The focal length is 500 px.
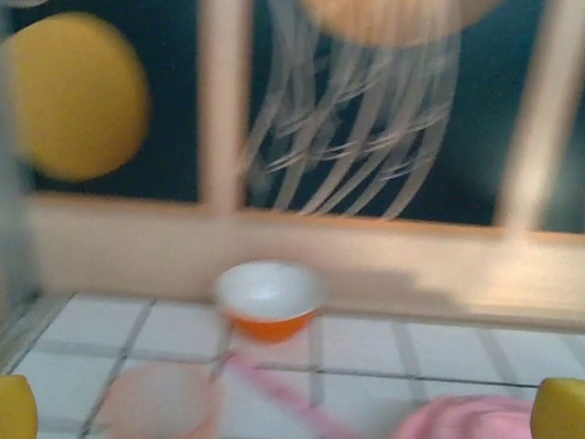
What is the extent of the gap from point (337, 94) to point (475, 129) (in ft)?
0.515

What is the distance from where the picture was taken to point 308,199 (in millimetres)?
590

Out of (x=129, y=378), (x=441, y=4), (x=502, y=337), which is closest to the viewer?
(x=129, y=378)

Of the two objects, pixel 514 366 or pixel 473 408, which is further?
pixel 514 366

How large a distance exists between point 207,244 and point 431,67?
32.5 cm

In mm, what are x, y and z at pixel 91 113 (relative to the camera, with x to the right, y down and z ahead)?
(-228, -120, 558)

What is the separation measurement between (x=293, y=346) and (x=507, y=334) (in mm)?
256

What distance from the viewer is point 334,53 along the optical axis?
529 millimetres

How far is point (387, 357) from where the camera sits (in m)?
0.539

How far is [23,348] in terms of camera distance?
508 millimetres

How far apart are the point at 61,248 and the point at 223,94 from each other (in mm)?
285

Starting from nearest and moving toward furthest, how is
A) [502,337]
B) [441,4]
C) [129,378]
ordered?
[129,378], [441,4], [502,337]

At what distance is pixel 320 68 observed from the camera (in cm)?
53.5

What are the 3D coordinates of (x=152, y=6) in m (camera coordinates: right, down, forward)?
(-0.146, -0.221, 0.514)

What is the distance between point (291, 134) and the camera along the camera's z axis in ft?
1.845

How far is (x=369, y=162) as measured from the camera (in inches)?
22.53

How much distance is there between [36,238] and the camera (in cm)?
61.4

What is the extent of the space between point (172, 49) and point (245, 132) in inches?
4.61

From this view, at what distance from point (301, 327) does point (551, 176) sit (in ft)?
1.082

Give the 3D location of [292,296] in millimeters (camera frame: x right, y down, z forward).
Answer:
(0, 88, 571)

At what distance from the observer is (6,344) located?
515mm

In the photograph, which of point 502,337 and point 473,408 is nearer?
point 473,408

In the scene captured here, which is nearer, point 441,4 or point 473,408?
point 473,408
